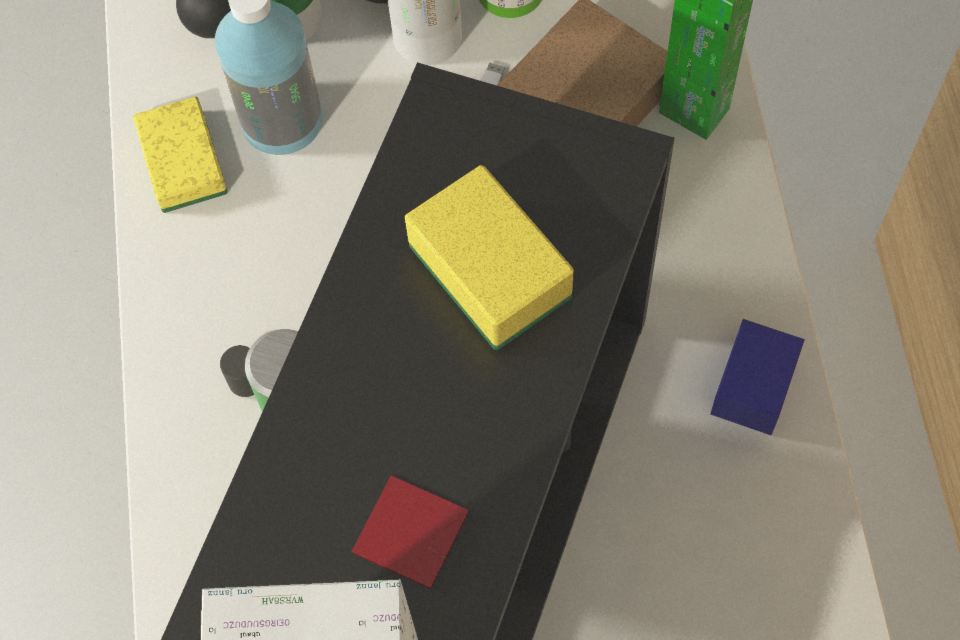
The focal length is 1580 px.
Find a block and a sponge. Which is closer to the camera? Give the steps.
Block: pixel (757, 377), depth ≈ 118.7 cm
Sponge: pixel (489, 257), depth ≈ 92.2 cm
Compare the depths: 92.2 < 118.7
Closer: sponge
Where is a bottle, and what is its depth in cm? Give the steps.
Position in the image: (269, 75)
Edges: (227, 84), (311, 64)
Apparent span = sqrt((311 - 227)^2 + (84 - 64)^2) = 86 px
True span ≈ 6.9 cm
Distance = focal length * true span / apparent span = 1580 * 6.9 / 86 = 126.8 cm
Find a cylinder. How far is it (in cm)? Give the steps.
Position in the image: (236, 370)
Edges: (233, 346), (238, 395)
Apparent span = sqrt((238 - 233)^2 + (395 - 346)^2) = 49 px
True span ≈ 4.0 cm
Distance = focal length * true span / apparent span = 1580 * 4.0 / 49 = 129.0 cm
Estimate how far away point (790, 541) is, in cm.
117.8
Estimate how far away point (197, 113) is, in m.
1.318
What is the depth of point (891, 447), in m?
2.045
